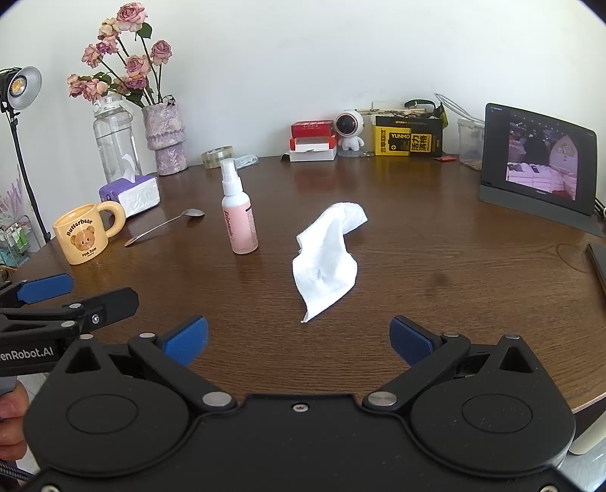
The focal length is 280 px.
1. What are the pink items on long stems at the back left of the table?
Pink flowers, resembling roses
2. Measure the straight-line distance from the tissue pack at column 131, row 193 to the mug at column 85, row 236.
about 6.2 in
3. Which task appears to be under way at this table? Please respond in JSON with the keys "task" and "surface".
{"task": "possibly wiping or tidying the table using a gripper", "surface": "brown tabletop"}
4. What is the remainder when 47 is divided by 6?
The remainder when 47 is divided by 6 is 5.
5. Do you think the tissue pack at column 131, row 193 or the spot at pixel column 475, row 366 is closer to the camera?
the spot at pixel column 475, row 366
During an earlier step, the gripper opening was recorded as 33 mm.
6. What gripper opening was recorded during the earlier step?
33 mm
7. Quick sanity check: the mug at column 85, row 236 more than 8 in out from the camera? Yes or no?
yes
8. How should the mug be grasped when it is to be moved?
It should be grasped securely by its handle and kept upright in case it contains liquid.
